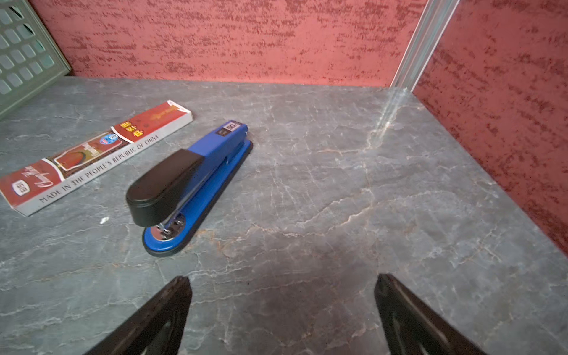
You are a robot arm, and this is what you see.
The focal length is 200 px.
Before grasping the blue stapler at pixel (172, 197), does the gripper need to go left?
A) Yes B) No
A) Yes
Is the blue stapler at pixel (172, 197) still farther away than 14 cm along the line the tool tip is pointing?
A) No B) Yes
A) No
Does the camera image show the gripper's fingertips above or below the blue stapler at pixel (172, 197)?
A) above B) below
B) below
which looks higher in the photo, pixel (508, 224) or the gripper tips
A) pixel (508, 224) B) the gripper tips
A) pixel (508, 224)
